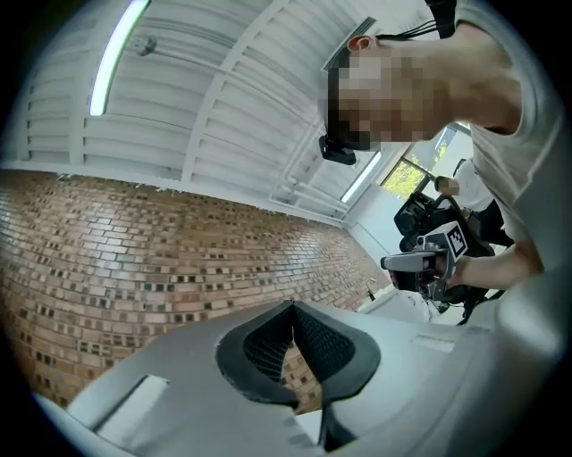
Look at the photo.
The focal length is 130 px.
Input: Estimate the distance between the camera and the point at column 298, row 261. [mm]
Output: approximately 1408 millimeters
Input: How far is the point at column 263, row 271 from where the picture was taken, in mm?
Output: approximately 1081 millimeters
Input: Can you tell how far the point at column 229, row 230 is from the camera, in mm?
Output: approximately 1205 millimeters
